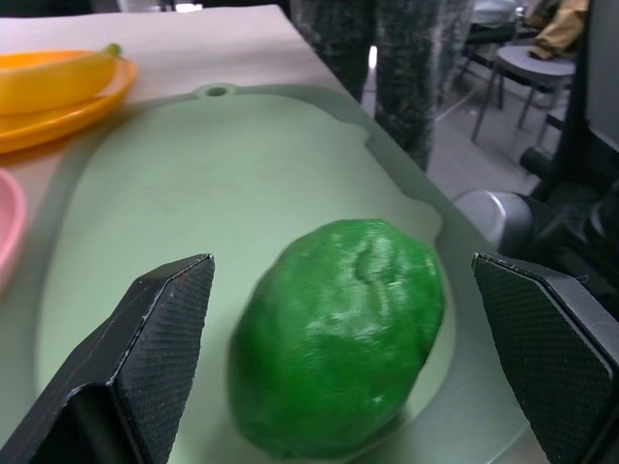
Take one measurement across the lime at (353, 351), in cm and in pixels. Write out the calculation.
Physical size ≈ 4.7 cm
Endpoints: (249, 299), (415, 382)
Size in pixels = √((415 − 249)² + (382 − 299)²) = 186 px
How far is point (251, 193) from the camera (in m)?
0.209
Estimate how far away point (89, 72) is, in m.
0.300
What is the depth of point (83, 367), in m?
0.059
